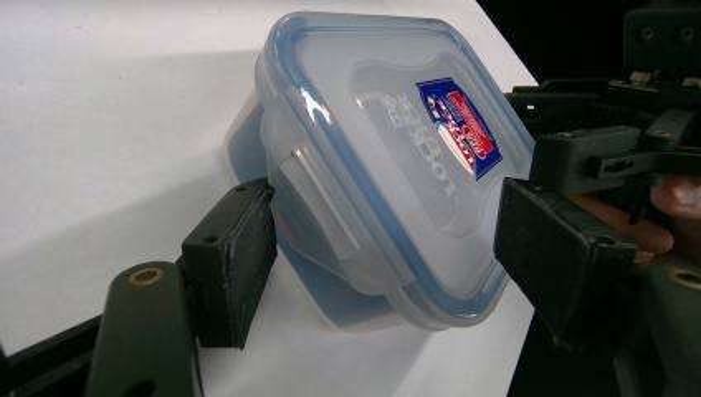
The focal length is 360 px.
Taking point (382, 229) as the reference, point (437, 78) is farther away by 4.8 centimeters.
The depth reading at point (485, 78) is 15.8 centimeters.
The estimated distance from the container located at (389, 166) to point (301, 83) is 3.1 centimeters.
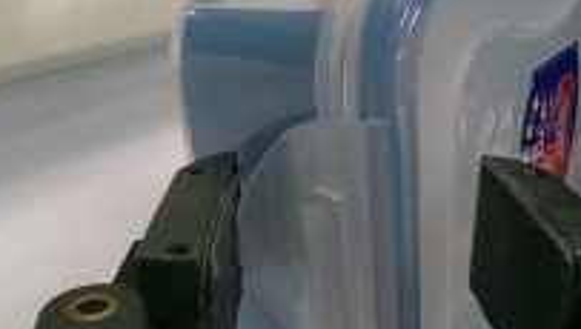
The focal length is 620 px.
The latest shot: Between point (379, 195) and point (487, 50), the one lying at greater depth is point (487, 50).
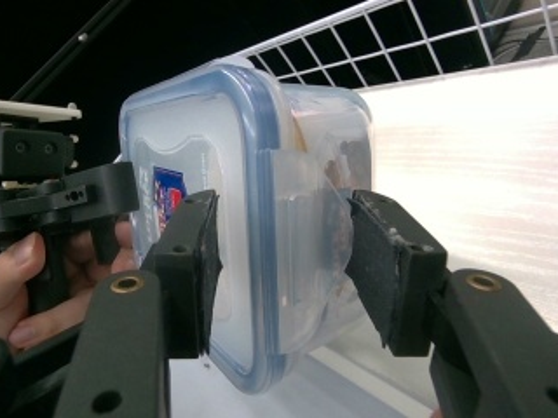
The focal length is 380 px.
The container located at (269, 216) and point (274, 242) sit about 0.6 centimeters from each other.
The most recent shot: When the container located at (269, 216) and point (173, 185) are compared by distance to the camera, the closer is the container located at (269, 216).
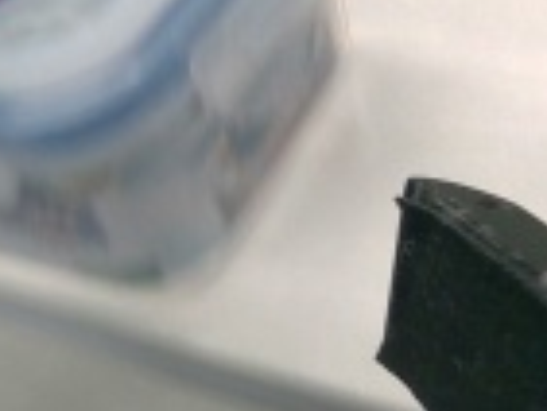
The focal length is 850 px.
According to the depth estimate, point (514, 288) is 8.4 centimeters from the camera.
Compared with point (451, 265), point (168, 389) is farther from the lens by 27.9 centimeters.
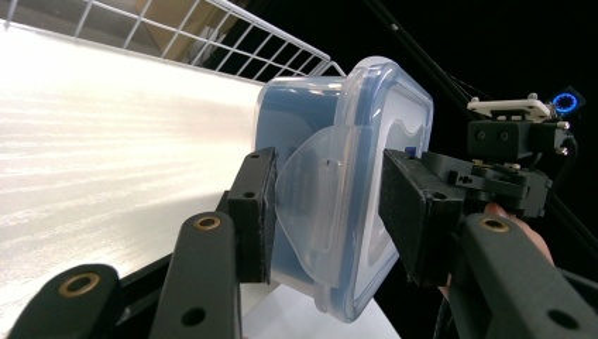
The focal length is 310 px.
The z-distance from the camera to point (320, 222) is 11.4 centimeters.
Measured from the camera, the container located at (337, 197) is 10.6 centimeters away.
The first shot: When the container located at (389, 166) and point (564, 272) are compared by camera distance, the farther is the container located at (389, 166).
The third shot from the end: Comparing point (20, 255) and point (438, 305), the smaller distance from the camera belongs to point (438, 305).
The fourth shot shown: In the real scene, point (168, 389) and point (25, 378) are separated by 7.8 centimeters, point to point.
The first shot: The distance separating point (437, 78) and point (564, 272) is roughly 8.7 centimeters.
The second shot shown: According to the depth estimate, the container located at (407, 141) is 9.5 centimeters from the camera.
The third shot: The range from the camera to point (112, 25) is 104.9 centimeters.
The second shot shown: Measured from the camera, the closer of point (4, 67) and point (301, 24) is point (301, 24).
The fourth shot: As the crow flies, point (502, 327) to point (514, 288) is 0.4 centimeters.
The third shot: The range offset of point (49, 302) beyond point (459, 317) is 15.2 centimeters.
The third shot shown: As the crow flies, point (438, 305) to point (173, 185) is 11.2 centimeters.
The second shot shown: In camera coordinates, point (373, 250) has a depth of 9.8 centimeters.
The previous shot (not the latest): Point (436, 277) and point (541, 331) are 1.7 centimeters apart.
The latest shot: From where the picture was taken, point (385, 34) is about 109.2 centimeters away.
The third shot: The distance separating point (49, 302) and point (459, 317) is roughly 22.9 centimeters.
